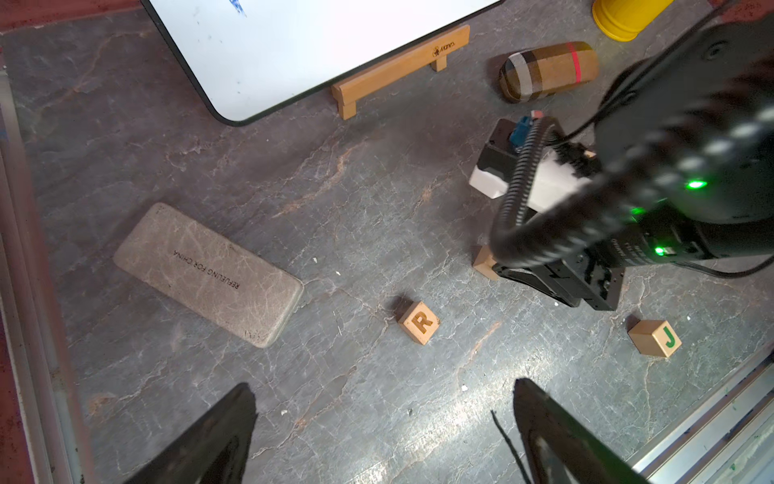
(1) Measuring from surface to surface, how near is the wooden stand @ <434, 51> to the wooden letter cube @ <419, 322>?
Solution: approximately 217 mm
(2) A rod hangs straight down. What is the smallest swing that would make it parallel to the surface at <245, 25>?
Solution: approximately 23 degrees
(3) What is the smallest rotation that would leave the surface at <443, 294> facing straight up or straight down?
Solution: approximately 0 degrees
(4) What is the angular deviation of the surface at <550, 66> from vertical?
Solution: approximately 76 degrees
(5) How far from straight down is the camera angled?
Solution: approximately 17 degrees
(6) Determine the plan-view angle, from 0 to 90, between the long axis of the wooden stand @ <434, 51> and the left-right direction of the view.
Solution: approximately 33 degrees
